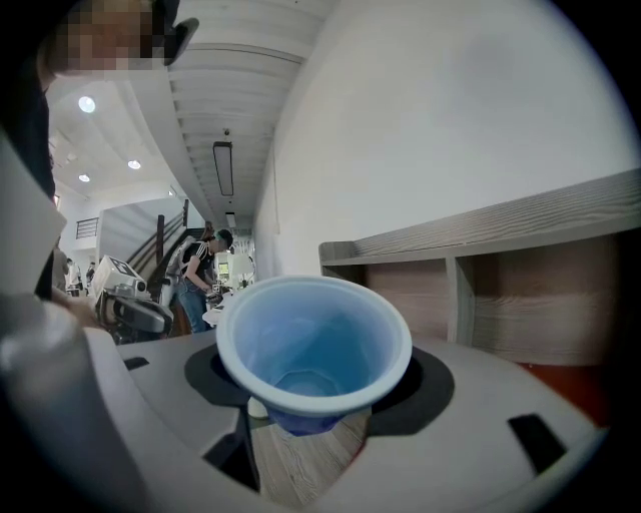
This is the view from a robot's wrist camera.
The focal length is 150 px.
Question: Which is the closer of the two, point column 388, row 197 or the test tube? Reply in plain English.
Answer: I can't find the test tube in this picture.

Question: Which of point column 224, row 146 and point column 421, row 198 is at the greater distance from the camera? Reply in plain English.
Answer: For point column 224, row 146 versus point column 421, row 198, the deeper object is point column 224, row 146.

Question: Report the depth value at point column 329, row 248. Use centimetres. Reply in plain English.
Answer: From where the picture was taken, point column 329, row 248 is about 42.3 cm away.

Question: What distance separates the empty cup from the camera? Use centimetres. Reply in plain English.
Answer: The estimated depth of the empty cup from the camera is 10.5 cm.

